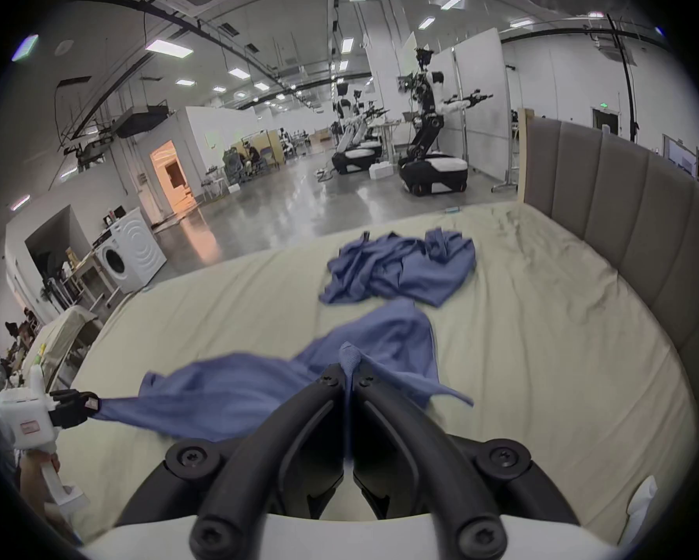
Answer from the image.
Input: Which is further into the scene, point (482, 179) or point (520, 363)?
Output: Point (482, 179).
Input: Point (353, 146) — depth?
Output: Roughly 351.8 cm.
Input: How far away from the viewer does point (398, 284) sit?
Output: Roughly 43.5 cm.
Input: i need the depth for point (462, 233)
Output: Roughly 58.5 cm.
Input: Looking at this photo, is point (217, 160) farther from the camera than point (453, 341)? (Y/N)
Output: Y.
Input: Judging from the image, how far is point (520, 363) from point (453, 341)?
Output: Roughly 12.3 cm.
